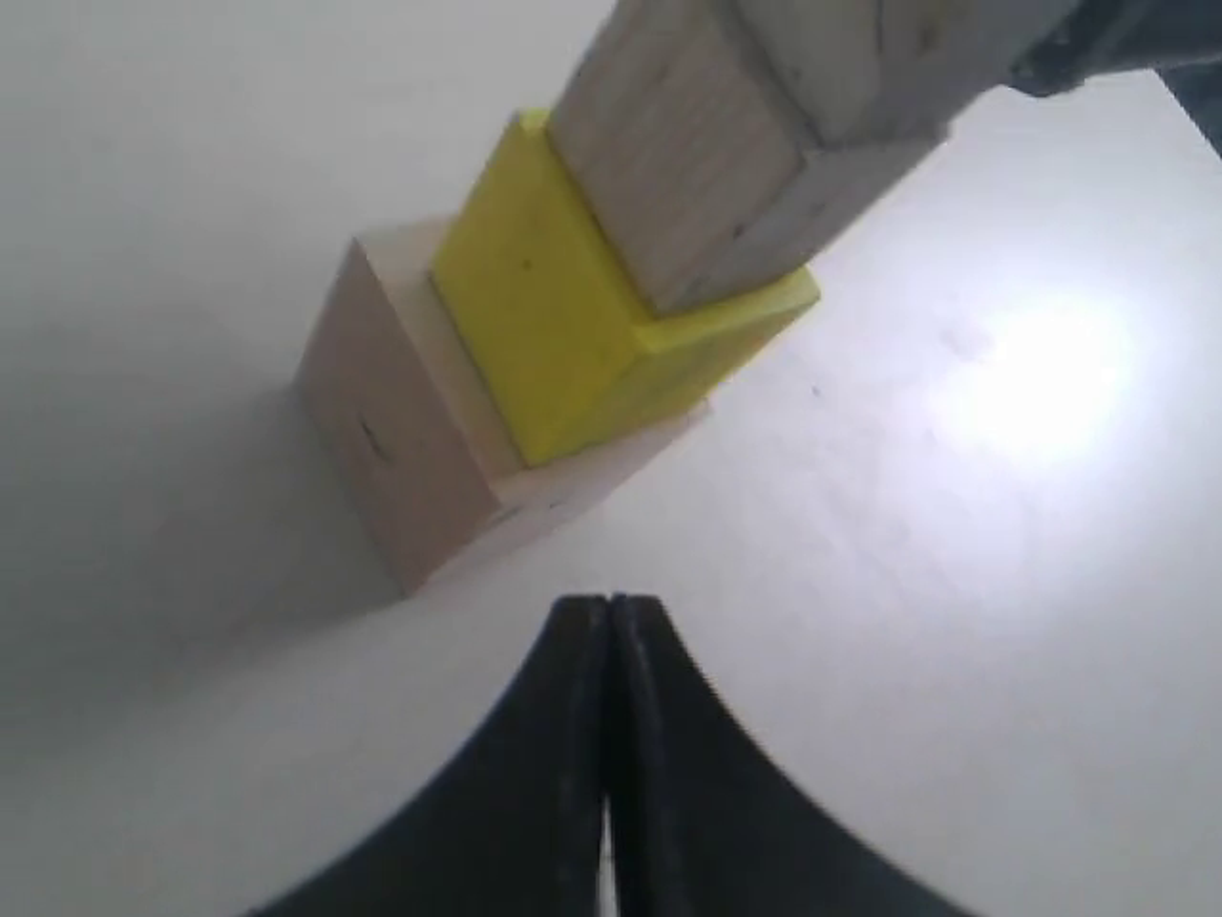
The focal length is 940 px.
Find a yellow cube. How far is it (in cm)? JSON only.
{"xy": [583, 367], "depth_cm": 20.6}
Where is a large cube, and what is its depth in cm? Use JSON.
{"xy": [447, 495], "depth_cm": 24.2}
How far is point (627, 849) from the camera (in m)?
0.09
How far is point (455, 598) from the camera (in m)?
0.30
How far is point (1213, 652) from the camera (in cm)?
47.3
